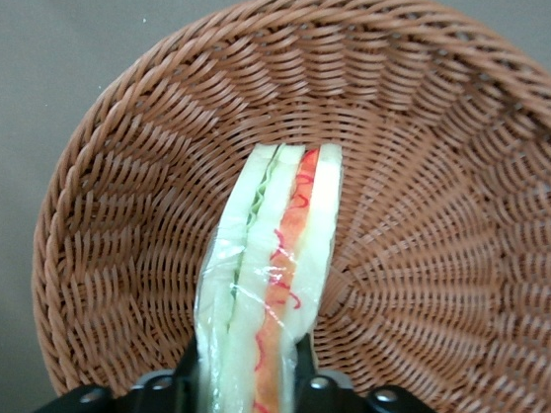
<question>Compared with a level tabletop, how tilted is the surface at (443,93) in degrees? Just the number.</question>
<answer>62</answer>
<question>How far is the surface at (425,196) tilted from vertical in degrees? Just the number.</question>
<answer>86</answer>
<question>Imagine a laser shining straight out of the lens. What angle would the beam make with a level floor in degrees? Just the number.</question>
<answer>85</answer>
